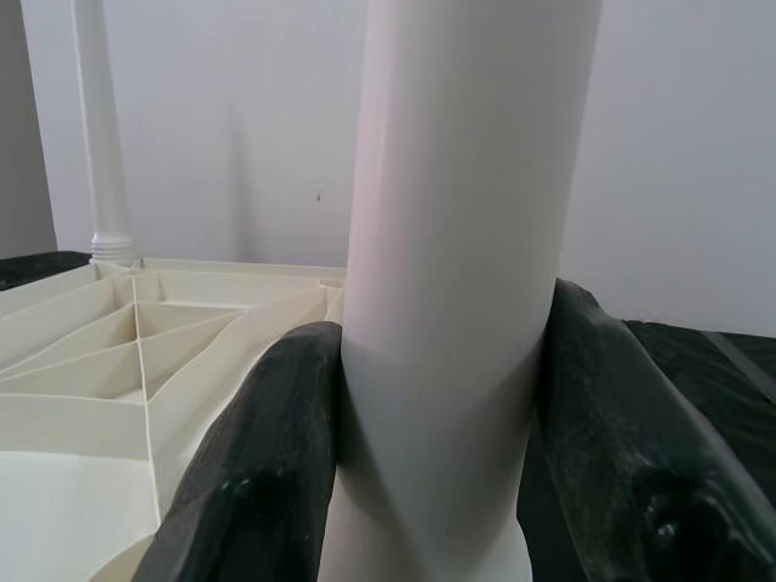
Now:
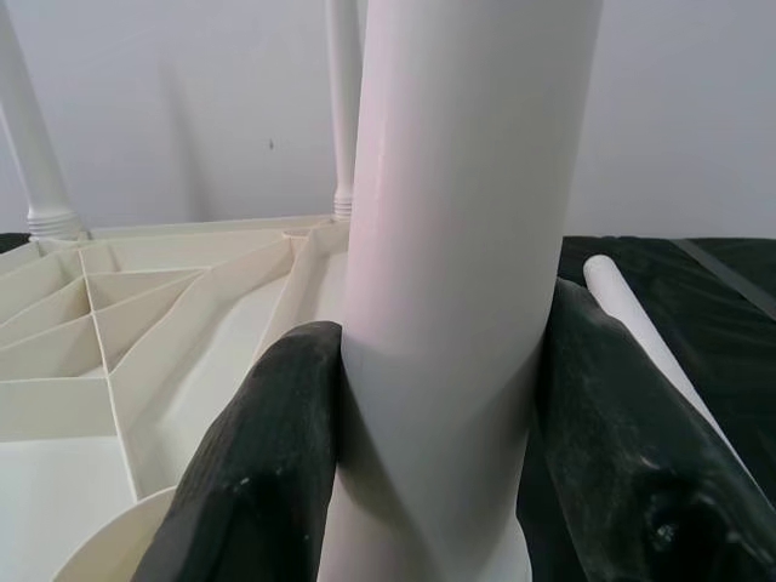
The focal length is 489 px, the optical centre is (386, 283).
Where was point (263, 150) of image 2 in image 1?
[311, 201]
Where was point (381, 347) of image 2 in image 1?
moved
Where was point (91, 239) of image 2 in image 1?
[143, 268]
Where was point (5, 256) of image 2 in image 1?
[66, 275]
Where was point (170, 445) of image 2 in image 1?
hidden
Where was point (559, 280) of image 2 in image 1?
on the gripper
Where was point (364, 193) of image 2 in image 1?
moved
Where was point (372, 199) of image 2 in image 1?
moved
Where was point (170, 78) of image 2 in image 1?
[235, 127]
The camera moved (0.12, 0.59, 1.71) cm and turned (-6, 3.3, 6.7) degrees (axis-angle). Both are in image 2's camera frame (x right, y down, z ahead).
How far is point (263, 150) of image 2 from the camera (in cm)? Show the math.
Same point in image 1: (311, 201)
Lens distortion: small
Corrected for the turn = (311, 201) rotated by (6, -3.3, -6.7) degrees = (267, 157)
Shift in y = 157 − 150 = 7 px, too small to triangulate
Estimated depth ≈ 66.2 cm
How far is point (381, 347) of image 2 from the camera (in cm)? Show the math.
Same point in image 1: it moved, so can't triangulate
Estimated depth ≈ 7.5 cm
